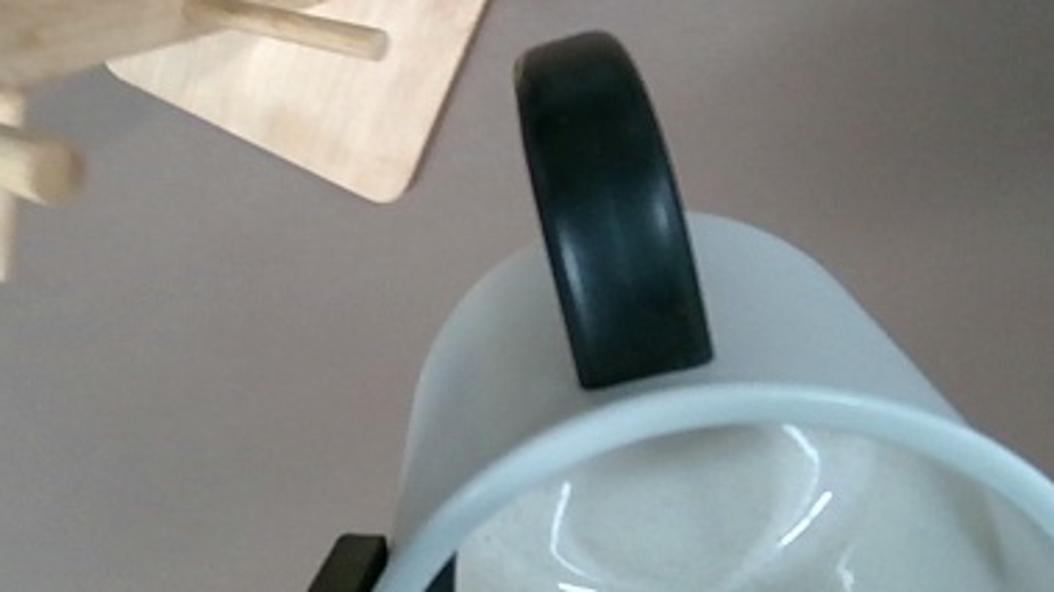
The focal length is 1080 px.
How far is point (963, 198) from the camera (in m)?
0.45
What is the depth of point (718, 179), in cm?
47.0
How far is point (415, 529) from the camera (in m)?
0.13
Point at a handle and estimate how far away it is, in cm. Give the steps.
Location: (610, 209)
Edges: (574, 38), (647, 380)
Apparent size = √((647 − 574)² + (380 − 38)²) = 350 px
True size ≈ 4.1 cm
Depth = focal length × true size ÷ apparent size = 1080 × 4.1 ÷ 350 = 12.7 cm
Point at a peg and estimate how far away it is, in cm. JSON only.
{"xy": [279, 26], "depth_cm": 36.2}
